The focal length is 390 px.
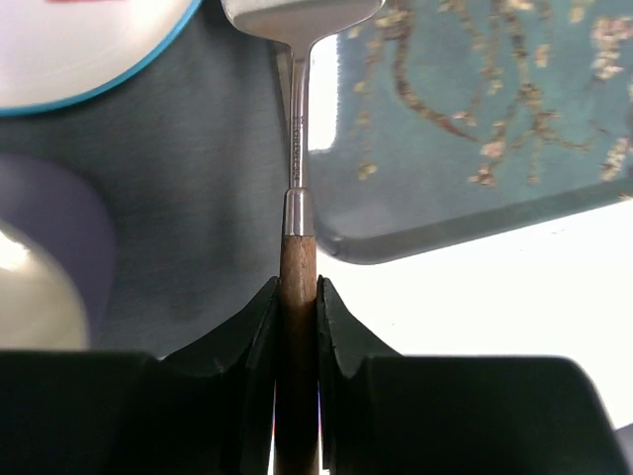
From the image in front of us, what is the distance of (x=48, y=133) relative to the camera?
0.17 meters

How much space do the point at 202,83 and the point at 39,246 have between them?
110mm

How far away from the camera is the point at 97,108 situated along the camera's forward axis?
174 millimetres

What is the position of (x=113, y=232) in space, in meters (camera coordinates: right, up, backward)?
(-0.103, 0.006, -0.196)

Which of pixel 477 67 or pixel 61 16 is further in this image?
pixel 477 67

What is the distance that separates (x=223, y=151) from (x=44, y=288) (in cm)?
10.8

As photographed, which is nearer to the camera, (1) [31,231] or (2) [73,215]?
(1) [31,231]

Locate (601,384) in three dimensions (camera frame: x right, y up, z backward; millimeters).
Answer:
(291, -144, -391)

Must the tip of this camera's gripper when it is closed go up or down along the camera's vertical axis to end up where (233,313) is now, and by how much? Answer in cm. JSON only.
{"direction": "down", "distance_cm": 2.4}

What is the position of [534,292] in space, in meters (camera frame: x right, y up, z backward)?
(0.176, -0.039, -0.310)

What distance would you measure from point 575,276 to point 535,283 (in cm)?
4.1

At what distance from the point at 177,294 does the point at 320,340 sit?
0.15m

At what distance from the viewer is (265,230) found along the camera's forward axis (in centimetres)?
21.3

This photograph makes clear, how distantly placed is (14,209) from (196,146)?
0.10 metres

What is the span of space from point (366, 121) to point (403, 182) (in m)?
0.04

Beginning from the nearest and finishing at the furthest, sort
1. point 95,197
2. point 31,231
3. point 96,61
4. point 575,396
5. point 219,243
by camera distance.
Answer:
point 575,396, point 31,231, point 96,61, point 95,197, point 219,243

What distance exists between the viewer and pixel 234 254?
0.21 metres

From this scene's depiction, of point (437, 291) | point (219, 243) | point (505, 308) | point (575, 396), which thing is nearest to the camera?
point (575, 396)

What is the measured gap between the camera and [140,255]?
0.20 m

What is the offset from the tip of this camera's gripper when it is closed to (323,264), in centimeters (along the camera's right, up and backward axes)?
(1.1, 0.3, -9.3)

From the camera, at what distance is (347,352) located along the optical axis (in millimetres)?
79

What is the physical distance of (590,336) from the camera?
13.98 inches

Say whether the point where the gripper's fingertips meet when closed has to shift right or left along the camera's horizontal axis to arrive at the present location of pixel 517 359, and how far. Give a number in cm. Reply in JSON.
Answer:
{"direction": "right", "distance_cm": 2.4}

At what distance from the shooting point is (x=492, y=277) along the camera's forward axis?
0.29m

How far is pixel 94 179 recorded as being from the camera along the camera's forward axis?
0.605 feet

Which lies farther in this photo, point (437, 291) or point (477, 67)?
point (437, 291)

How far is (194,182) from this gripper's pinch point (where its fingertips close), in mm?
86
